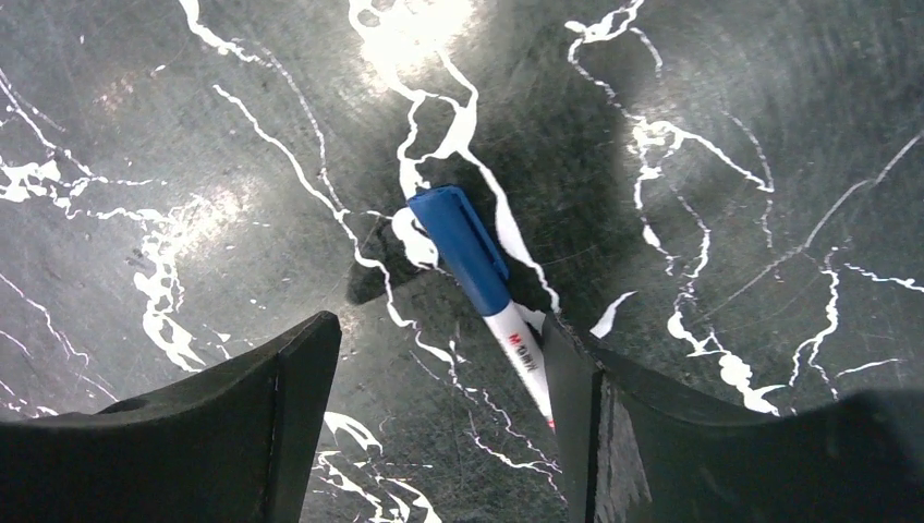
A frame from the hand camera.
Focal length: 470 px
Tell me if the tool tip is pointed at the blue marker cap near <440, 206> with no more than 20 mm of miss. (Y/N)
N
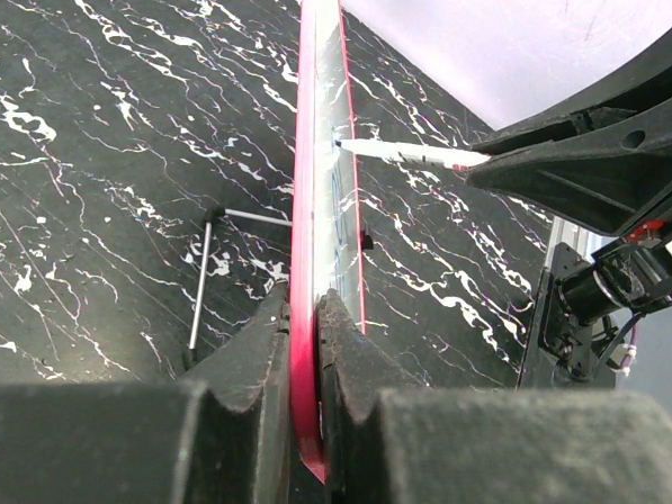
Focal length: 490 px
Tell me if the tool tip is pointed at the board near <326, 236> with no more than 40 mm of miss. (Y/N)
Y
